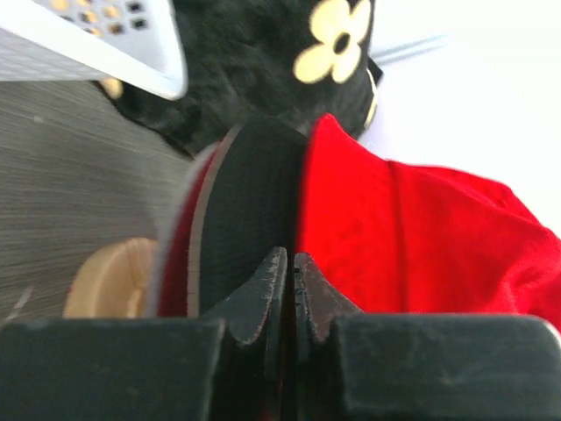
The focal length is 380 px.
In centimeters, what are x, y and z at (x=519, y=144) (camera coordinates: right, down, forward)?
(52.9, -14.7, 81.4)

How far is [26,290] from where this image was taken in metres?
0.214

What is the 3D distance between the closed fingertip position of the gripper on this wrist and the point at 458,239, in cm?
8.3

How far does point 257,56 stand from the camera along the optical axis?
0.359m

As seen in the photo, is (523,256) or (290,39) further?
(290,39)

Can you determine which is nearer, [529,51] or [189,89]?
[189,89]

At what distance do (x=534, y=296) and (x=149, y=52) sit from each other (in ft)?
0.828

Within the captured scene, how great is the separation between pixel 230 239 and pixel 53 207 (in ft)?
0.531

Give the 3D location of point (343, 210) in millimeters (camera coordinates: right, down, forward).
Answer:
(28, 0, 167)

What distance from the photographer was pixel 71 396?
3.1 cm

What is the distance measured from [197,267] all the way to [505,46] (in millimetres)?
949

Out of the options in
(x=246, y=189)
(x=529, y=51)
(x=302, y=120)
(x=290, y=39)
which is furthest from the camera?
(x=529, y=51)

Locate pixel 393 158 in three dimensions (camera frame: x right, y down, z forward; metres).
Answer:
(0.260, -0.120, 0.863)

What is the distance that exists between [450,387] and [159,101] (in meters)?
0.375

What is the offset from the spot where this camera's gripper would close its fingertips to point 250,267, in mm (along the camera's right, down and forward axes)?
(-15, 4, 3)

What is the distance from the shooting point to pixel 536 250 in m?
0.174

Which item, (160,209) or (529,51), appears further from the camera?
(529,51)

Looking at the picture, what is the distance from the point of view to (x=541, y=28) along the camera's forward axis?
2.662ft

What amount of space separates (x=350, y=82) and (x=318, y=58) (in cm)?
8.3

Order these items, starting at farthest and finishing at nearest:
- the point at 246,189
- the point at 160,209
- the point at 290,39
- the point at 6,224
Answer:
the point at 160,209 → the point at 290,39 → the point at 6,224 → the point at 246,189

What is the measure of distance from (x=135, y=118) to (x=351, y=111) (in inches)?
12.05

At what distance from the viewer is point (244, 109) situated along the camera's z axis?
0.403 meters

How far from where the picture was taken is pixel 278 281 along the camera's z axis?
10.9 cm

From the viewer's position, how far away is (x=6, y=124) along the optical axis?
0.757 feet

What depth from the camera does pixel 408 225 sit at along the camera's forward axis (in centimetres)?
17.5

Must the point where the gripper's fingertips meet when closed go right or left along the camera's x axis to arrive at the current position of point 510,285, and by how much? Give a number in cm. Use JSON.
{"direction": "right", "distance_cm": 10.5}

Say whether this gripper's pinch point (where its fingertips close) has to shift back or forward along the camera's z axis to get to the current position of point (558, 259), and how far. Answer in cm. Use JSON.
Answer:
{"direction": "forward", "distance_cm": 3.2}
